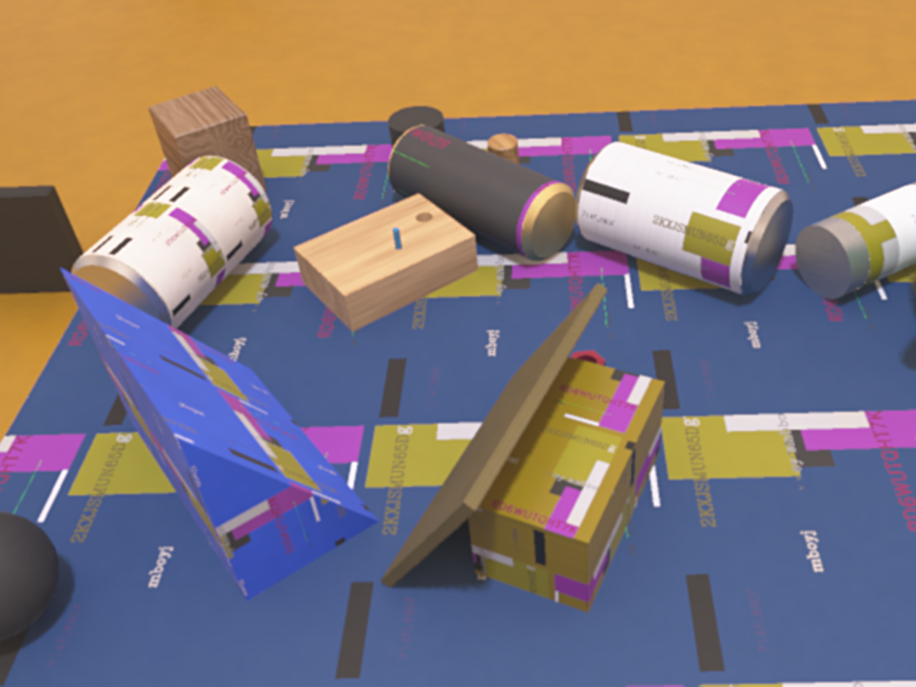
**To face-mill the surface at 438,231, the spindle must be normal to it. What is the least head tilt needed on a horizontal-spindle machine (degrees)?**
Roughly 90 degrees.

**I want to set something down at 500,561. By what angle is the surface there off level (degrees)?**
Roughly 90 degrees.

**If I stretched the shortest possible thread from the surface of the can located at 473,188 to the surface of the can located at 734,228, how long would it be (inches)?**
Roughly 0.2 inches.

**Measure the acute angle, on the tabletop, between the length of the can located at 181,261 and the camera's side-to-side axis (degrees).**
Roughly 67 degrees.

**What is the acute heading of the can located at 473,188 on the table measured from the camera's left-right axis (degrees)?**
Roughly 45 degrees.

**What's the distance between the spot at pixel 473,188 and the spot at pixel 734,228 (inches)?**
Roughly 6.7 inches.

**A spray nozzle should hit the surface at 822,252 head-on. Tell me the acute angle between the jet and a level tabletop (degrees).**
Roughly 0 degrees.

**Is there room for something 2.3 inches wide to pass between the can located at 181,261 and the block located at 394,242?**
No.

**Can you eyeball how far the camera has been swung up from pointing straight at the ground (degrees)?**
Roughly 49 degrees.

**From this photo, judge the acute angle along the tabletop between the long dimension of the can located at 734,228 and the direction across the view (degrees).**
Roughly 38 degrees.

